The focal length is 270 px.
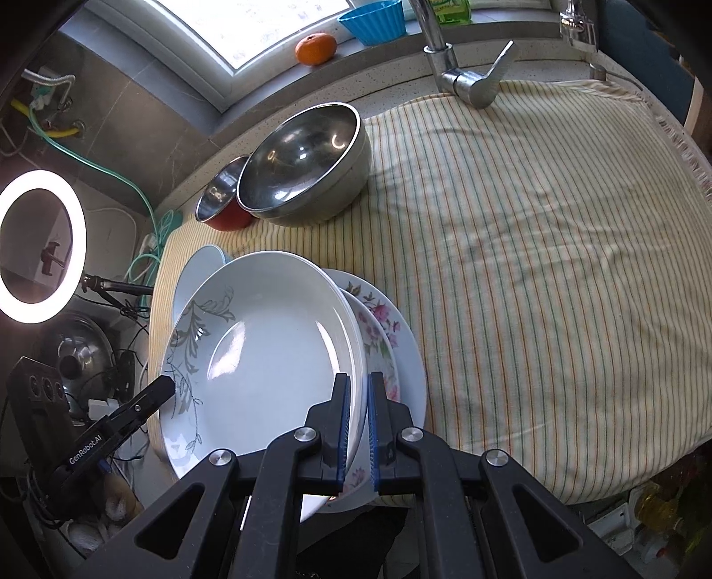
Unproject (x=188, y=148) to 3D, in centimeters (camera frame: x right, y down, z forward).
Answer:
(-36.3, -34.5, 43.2)

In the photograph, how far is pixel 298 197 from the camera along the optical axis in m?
0.199

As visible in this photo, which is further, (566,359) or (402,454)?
(566,359)

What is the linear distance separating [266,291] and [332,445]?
0.432 feet

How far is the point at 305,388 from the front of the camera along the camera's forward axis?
15.6 centimetres

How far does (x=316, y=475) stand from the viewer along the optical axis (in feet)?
0.212

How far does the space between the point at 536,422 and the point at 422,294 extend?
133mm

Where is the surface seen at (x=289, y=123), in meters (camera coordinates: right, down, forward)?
(-0.078, -0.211, 0.253)

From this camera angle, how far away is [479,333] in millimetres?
185

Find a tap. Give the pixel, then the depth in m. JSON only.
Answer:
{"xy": [477, 88], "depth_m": 0.203}

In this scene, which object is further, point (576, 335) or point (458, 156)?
point (458, 156)

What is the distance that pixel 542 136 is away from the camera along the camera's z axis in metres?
0.193

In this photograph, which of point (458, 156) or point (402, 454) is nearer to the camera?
point (402, 454)

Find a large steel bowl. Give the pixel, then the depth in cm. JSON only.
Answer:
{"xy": [307, 165], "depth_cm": 26.8}

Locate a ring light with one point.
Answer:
(42, 252)

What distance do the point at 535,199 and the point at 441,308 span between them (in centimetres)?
13.1

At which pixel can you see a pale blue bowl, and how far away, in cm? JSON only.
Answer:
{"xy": [200, 267], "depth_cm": 28.0}

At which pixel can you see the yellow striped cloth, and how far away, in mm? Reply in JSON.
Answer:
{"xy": [533, 267], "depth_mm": 179}

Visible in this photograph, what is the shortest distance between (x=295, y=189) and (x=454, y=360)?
0.227 meters

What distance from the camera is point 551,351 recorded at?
159 millimetres

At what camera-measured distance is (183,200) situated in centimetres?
55.7

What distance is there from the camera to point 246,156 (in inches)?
11.95
